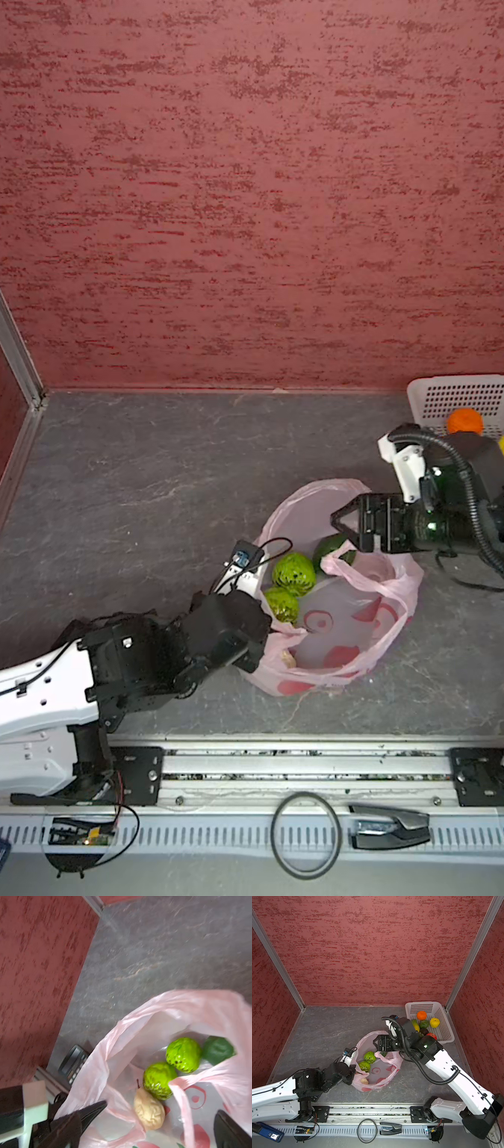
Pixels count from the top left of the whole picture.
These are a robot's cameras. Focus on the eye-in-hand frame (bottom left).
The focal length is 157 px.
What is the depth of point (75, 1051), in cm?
52.8
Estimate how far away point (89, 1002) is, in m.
0.60
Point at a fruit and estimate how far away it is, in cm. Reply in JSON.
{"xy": [183, 1054], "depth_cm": 31.4}
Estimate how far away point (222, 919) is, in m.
0.40
